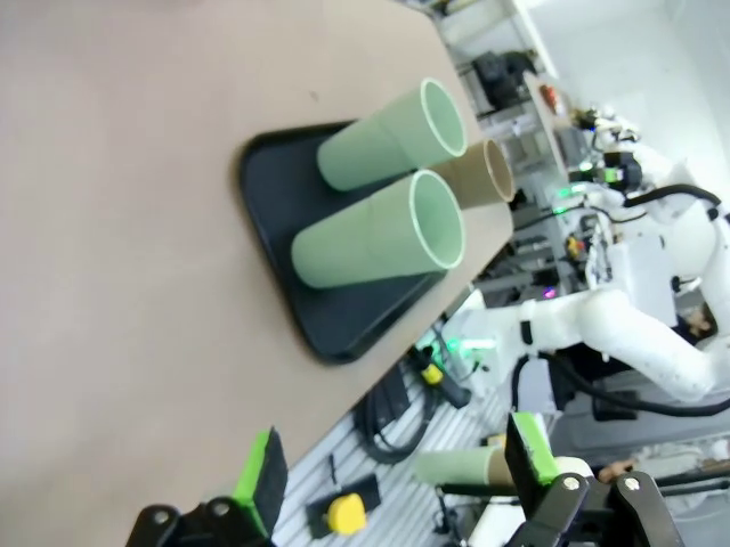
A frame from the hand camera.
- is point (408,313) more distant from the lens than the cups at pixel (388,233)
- Yes
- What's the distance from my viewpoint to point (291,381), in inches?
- It's roughly 15.6 in from the lens.
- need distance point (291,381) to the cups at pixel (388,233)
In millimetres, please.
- The distance is about 176 mm.
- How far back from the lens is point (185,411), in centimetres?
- Looks like 30.6 cm.
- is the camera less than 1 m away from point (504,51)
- No
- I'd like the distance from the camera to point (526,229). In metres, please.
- Around 2.251 m.
